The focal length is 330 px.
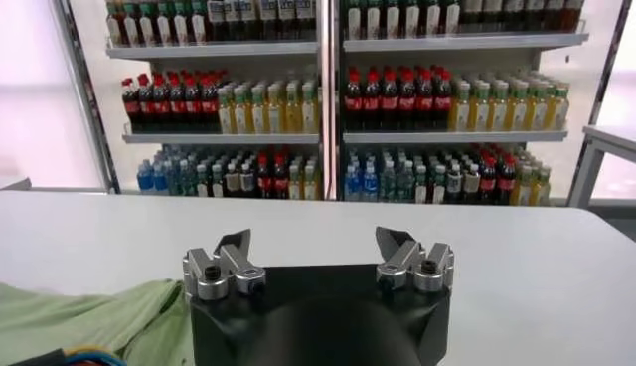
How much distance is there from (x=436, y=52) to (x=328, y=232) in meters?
1.358

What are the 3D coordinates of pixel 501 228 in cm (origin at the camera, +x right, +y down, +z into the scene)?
(27.7, 6.3, 50.5)

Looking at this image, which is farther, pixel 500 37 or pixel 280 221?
pixel 500 37

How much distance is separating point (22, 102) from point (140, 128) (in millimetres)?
1423

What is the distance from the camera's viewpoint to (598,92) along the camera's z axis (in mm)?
1145

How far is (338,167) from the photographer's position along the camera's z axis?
4.528ft

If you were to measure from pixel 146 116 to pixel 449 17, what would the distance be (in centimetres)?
132.4

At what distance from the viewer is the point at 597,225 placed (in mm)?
506

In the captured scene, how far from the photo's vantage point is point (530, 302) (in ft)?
1.180

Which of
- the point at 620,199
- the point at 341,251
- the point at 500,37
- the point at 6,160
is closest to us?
the point at 341,251

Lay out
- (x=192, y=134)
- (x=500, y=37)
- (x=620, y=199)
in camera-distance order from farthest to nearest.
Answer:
(x=620, y=199), (x=192, y=134), (x=500, y=37)

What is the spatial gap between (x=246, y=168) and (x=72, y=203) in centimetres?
88.3

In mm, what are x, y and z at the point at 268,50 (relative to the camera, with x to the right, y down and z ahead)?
(-210, -542, 1301)

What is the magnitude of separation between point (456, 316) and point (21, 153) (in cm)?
307.6

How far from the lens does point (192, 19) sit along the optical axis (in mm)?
1320

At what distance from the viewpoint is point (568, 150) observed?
1.609 meters

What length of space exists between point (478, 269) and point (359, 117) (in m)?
1.041

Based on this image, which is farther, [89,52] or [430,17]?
[89,52]

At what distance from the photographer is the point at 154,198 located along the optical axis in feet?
2.077

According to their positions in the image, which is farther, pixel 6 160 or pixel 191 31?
pixel 6 160

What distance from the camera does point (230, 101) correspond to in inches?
55.50

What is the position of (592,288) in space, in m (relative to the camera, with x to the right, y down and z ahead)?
(0.314, 0.118, 0.378)

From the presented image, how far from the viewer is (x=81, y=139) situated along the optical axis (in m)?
2.260
